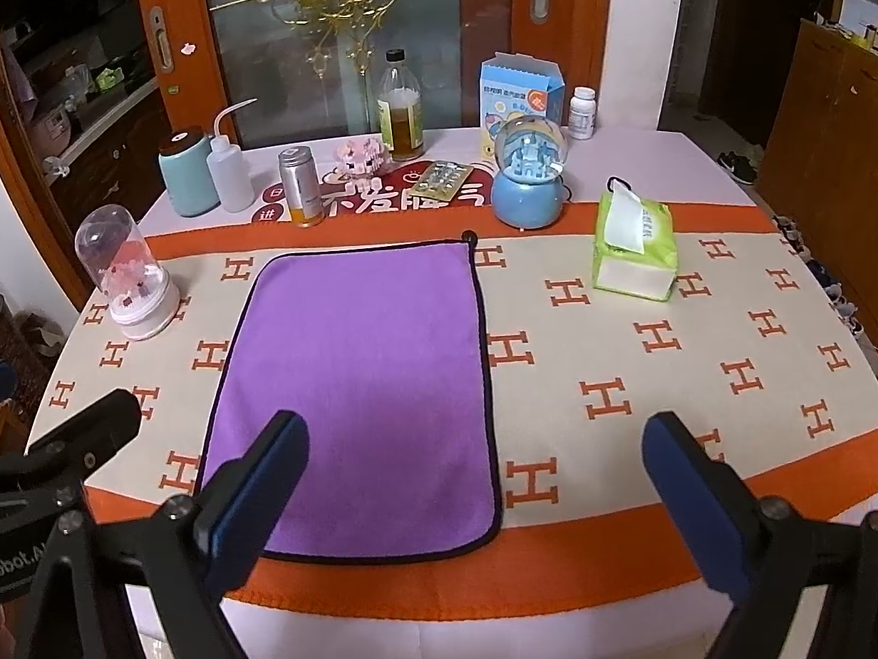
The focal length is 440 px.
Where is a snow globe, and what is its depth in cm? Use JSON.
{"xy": [527, 195], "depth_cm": 56.5}
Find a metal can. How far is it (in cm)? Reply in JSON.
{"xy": [297, 166], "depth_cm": 54.8}
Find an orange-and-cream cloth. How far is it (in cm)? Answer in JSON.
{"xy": [749, 353], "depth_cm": 44.7}
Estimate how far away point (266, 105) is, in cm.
81.0
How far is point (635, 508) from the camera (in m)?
0.332
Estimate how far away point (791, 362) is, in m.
0.432
